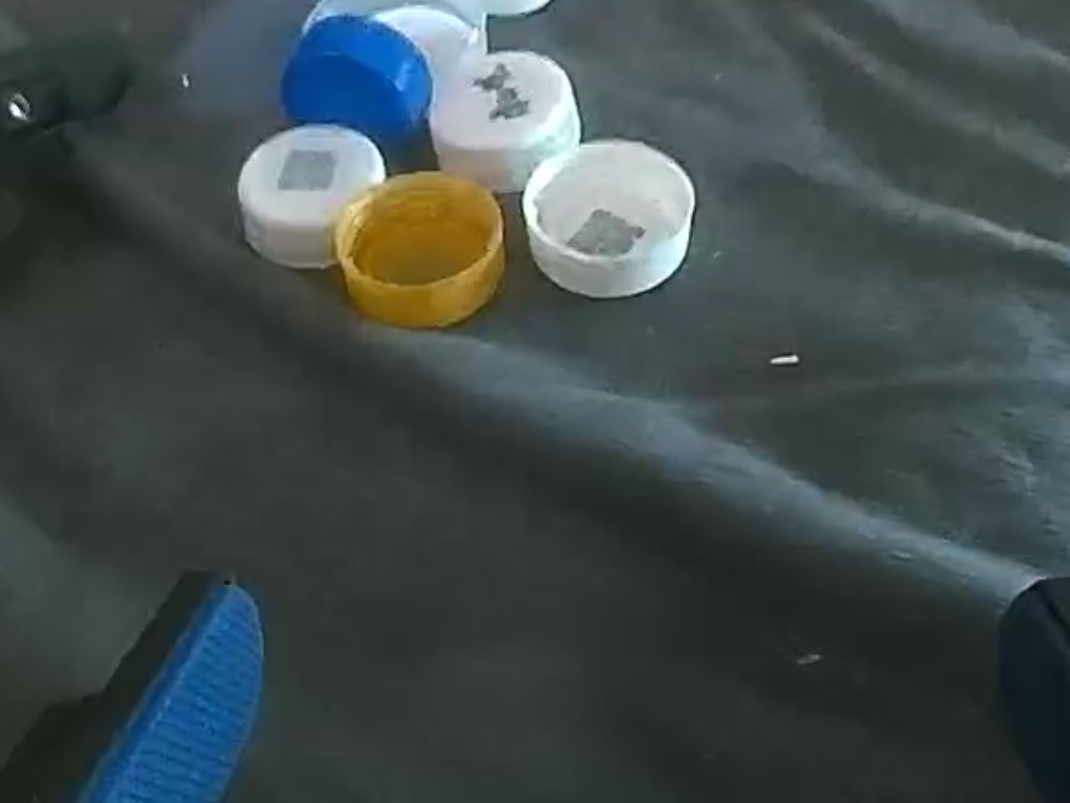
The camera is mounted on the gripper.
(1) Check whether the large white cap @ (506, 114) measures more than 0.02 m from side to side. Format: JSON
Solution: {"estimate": true}
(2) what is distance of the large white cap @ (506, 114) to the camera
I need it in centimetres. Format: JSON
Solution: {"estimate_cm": 21.8}
